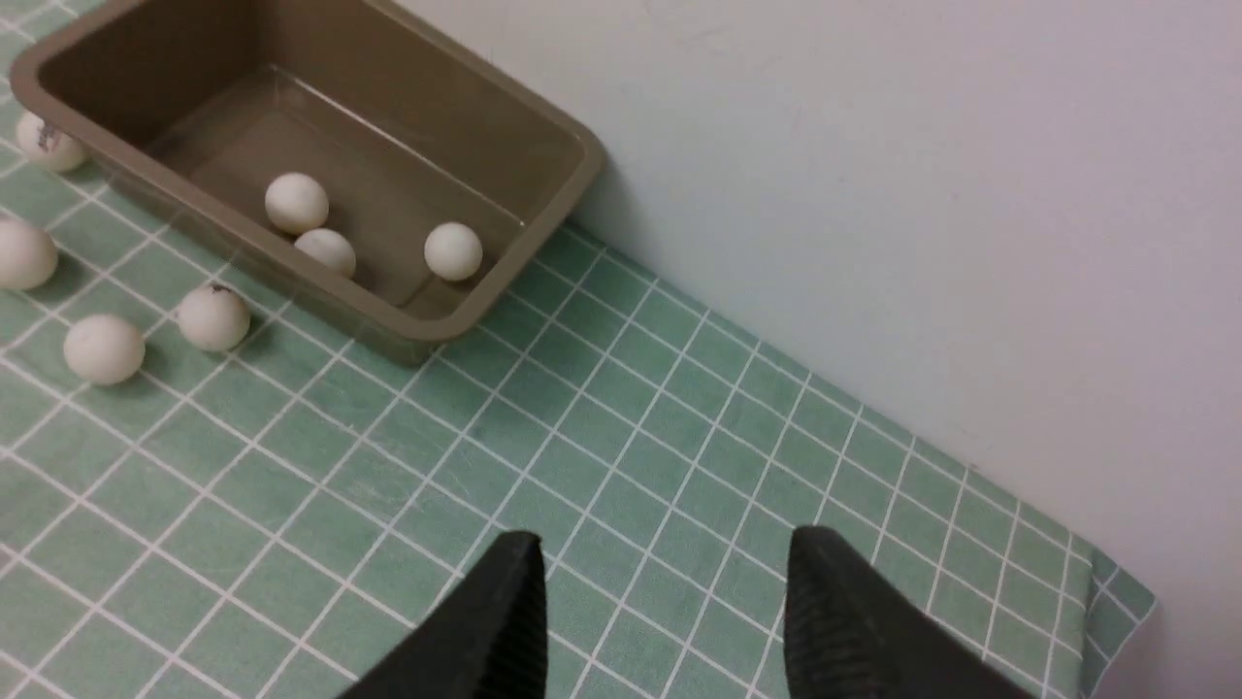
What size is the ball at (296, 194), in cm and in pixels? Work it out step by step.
Physical span ≈ 4.1 cm
Edge pixels: (296, 173), (296, 233)
Span in the image = 233 − 173 = 60 px
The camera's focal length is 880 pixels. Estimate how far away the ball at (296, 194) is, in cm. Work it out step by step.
Depth = focal length × physical span / span in the image = 880 × 4.1 / 60 = 60.1 cm
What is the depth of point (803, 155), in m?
0.577
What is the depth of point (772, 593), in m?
0.589
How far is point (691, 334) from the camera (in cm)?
69.3
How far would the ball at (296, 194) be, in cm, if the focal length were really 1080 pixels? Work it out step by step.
Depth = focal length × physical span / span in the image = 1080 × 4.1 / 60 = 73.8 cm
